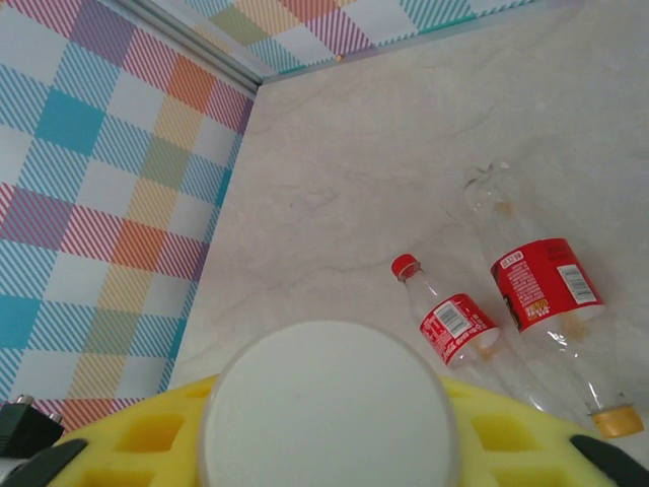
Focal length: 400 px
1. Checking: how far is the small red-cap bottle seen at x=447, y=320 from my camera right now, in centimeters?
38.3
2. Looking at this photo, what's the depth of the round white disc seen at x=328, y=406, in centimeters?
6.1
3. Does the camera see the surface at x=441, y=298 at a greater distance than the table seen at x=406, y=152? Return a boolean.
False
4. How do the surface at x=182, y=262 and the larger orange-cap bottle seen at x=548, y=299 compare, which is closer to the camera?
larger orange-cap bottle seen at x=548, y=299
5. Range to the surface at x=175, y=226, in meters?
0.832
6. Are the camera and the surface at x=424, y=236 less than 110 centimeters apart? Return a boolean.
True
